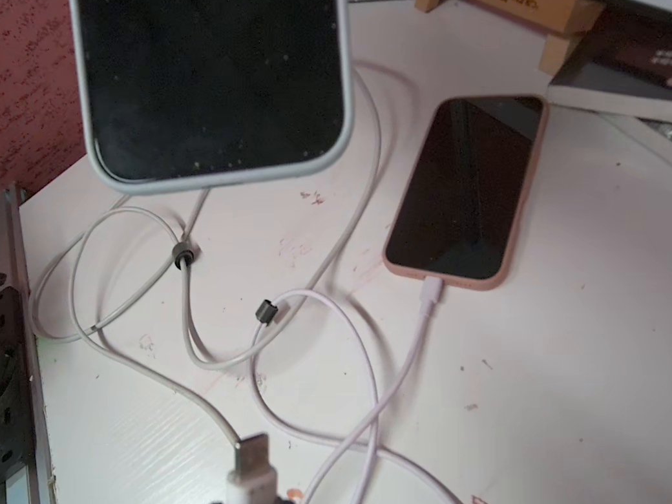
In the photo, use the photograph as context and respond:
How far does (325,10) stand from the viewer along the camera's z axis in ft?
0.38

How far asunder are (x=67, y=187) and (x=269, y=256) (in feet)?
1.06

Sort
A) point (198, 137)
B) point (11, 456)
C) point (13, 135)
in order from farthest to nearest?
point (13, 135) > point (11, 456) > point (198, 137)

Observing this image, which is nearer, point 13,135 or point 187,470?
point 187,470

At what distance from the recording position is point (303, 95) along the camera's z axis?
0.378 feet

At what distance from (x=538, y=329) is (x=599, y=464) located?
0.219ft

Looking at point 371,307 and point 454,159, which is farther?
point 454,159

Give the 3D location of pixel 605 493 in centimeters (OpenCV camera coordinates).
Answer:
(11.7, 10.2, 21.9)

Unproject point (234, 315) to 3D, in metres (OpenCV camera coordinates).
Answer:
(-0.079, 0.045, 0.324)

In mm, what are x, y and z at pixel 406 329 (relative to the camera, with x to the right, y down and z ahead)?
(41, 45, 285)

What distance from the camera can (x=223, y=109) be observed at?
0.11 meters

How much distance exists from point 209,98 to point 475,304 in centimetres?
21.6

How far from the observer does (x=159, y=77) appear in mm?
114

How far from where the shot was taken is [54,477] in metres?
0.28

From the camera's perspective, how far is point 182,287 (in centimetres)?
34.7

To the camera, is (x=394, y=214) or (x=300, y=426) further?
(x=394, y=214)

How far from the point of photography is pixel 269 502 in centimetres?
8.8

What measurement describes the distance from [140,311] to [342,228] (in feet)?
0.60

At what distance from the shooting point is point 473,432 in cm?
24.4

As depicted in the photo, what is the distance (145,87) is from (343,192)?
0.839ft

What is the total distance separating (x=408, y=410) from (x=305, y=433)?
6.1 centimetres

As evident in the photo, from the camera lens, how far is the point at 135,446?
0.28 m

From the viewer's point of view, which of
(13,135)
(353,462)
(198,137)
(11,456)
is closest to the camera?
(198,137)
